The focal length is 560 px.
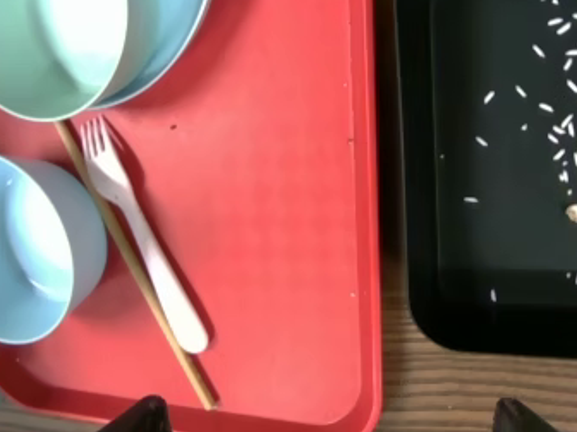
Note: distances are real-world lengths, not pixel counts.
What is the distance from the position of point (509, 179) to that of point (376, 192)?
66 mm

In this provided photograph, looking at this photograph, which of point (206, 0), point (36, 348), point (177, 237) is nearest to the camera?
point (206, 0)

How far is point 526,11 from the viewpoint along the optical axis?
248 millimetres

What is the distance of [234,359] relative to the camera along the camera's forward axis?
0.354m

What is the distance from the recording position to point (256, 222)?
325 millimetres

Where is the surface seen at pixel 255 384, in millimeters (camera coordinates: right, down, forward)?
(-20, 107, 353)

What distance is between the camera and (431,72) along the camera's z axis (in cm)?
26.9

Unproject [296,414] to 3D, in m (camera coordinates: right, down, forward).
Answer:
(0.005, 0.124, 0.347)

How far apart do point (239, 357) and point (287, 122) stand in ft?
0.495

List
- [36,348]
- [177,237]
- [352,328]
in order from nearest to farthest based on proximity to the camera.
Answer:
1. [352,328]
2. [177,237]
3. [36,348]

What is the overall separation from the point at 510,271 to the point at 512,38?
11.5 centimetres

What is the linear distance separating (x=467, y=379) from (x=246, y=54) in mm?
217

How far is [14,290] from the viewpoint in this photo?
0.386m

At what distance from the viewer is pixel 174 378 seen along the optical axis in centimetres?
37.5

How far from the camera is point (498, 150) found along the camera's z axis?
0.266 metres

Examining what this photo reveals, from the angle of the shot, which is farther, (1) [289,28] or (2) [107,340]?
(2) [107,340]

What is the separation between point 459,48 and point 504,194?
0.075m

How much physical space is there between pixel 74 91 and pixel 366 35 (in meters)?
0.176

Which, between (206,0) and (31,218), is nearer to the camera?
(206,0)

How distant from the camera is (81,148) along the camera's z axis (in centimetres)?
35.7

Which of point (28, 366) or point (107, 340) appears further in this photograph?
point (28, 366)

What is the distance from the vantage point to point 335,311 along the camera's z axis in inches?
12.58

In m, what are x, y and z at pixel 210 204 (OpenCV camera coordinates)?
(-0.045, -0.007, 0.333)
